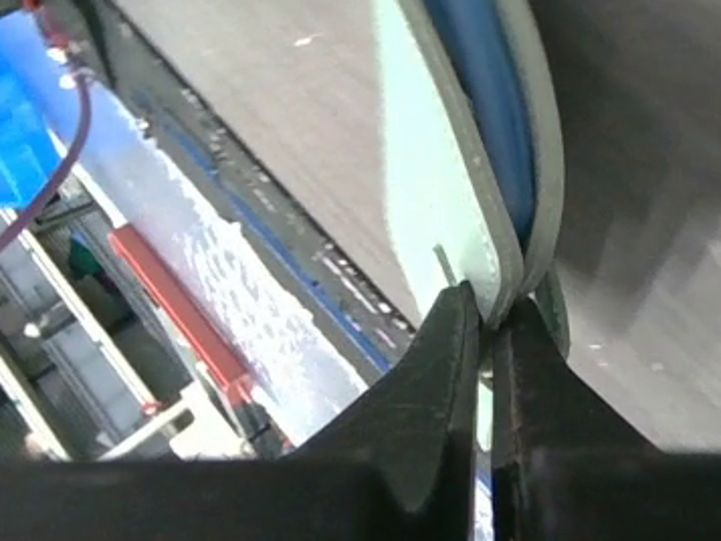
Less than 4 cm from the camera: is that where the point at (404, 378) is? no
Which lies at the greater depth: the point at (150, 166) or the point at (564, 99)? point at (150, 166)
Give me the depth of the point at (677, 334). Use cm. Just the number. 18
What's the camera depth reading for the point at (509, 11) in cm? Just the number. 13
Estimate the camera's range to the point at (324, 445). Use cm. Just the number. 9
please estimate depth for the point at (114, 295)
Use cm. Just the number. 442
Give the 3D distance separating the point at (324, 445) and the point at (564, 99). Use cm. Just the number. 10
